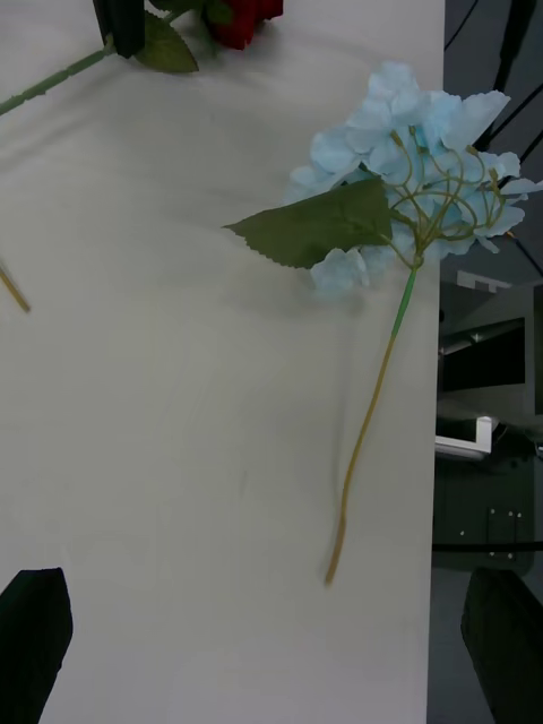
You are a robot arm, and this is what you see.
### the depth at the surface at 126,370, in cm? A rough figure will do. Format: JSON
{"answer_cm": 27}

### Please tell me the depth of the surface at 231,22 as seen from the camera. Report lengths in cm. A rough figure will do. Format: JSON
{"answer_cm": 32}

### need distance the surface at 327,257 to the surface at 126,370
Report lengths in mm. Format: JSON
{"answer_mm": 149}

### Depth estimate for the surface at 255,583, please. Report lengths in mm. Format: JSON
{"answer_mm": 258}

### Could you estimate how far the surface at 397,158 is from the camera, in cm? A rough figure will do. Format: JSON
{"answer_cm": 27}

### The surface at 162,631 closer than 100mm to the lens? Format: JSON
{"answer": false}

